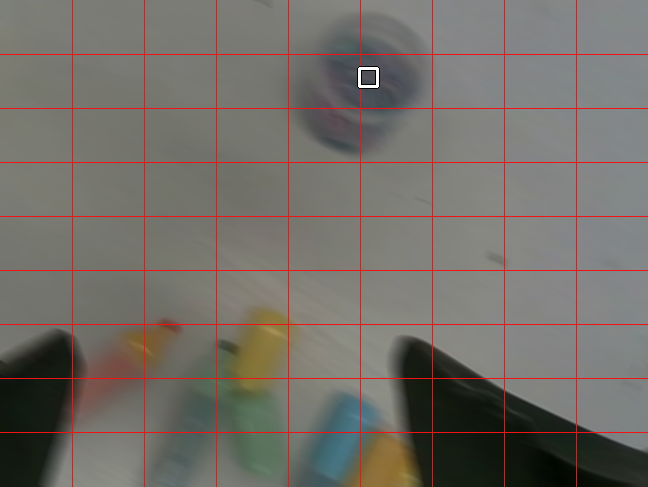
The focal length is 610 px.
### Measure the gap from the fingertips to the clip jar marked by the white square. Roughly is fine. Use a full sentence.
The separation between the fingertips and the clip jar marked by the white square measures 21 centimeters.

